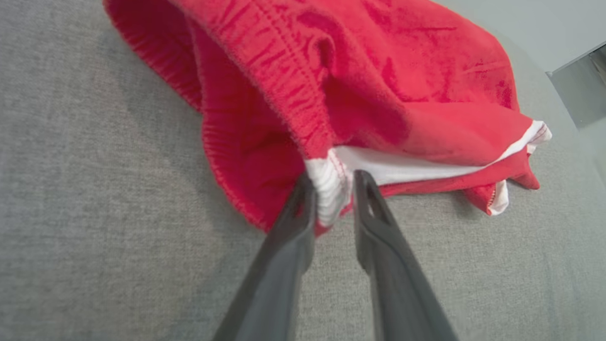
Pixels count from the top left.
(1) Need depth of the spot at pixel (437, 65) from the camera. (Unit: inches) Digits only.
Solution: 6.5
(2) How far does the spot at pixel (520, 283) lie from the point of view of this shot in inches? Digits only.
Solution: 8.3
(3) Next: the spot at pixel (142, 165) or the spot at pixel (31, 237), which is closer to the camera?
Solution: spot at pixel (31, 237)
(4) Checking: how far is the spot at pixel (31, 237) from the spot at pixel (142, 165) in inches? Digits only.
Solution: 1.5
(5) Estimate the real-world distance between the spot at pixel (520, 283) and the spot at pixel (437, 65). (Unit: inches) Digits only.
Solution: 6.7
